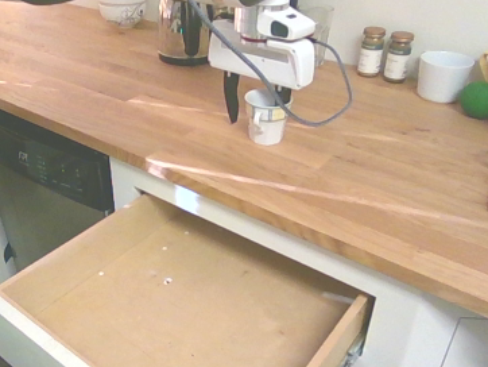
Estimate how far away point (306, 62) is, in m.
0.819
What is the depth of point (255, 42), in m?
0.849
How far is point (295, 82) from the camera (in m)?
0.833
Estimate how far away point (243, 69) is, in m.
0.899
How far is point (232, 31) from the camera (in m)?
0.887
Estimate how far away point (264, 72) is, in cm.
86.9
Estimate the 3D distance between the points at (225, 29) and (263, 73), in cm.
10.4
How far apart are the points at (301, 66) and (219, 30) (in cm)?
17.4
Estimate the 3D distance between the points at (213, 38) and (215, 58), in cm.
3.5
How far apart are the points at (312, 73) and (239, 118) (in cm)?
17.9
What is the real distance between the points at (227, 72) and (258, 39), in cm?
10.5
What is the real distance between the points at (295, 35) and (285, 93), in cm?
10.8
